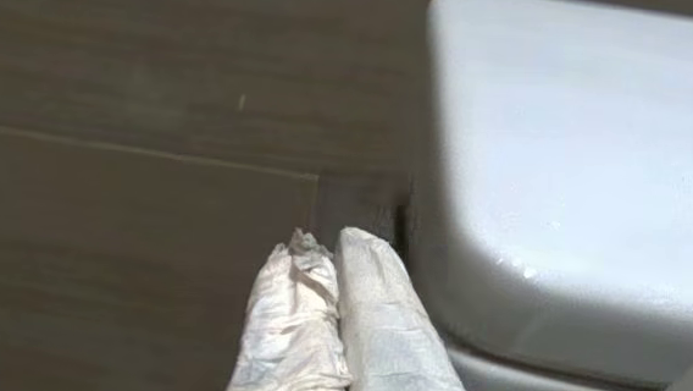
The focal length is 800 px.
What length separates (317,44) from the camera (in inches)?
16.41

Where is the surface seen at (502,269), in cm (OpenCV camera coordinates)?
(3.6, 1.8, 19.3)

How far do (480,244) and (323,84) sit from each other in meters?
0.250

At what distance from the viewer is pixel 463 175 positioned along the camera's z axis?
0.709 ft

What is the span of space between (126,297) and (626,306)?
40.3 centimetres

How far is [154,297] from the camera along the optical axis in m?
0.528

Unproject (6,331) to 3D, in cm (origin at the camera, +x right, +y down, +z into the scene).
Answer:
(-24.9, 9.9, 54.5)

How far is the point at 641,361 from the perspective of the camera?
0.192 meters

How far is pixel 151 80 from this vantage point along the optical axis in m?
0.426

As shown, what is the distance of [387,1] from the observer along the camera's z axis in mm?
405

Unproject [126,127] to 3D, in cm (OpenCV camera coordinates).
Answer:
(-12.5, -3.7, 44.4)

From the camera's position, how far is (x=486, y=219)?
0.201 m

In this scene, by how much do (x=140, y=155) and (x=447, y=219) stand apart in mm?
291

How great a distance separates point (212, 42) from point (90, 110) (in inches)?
3.26

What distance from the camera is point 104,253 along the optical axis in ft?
1.647

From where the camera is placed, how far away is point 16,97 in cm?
43.0
